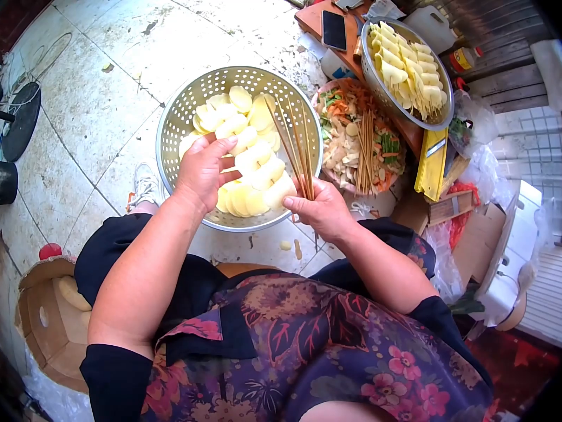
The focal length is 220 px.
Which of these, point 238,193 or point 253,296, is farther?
point 238,193

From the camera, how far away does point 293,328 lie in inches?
8.73

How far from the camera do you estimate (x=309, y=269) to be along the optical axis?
0.812 metres

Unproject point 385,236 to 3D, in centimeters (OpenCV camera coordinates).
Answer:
(22.1, 5.5, 41.9)

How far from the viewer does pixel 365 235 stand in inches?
12.35

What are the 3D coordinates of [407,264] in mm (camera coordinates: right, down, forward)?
(207, 88, 302)

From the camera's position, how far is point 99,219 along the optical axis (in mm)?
590

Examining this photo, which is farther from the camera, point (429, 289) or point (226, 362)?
point (429, 289)

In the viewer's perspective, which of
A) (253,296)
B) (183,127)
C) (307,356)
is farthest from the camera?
(183,127)

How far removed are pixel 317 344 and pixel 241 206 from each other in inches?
12.30

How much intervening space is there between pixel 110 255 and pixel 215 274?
0.254 meters

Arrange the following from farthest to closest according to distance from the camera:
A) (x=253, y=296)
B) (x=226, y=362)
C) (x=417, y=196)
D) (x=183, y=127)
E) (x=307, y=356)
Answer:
(x=417, y=196)
(x=183, y=127)
(x=253, y=296)
(x=307, y=356)
(x=226, y=362)

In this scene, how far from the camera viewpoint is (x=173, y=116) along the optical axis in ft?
1.149

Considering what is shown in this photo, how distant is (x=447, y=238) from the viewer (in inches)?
28.33

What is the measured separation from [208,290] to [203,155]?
0.259 meters

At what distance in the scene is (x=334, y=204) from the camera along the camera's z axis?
0.996 ft

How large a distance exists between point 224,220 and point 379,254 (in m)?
0.299

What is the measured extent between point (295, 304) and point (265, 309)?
0.131 feet

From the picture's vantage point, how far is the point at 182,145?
0.402 meters

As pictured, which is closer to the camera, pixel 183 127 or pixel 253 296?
pixel 253 296

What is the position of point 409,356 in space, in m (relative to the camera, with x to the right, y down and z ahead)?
(0.131, 0.147, 0.152)

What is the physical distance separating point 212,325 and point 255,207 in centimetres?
28.2

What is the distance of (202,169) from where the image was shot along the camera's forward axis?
0.257 m
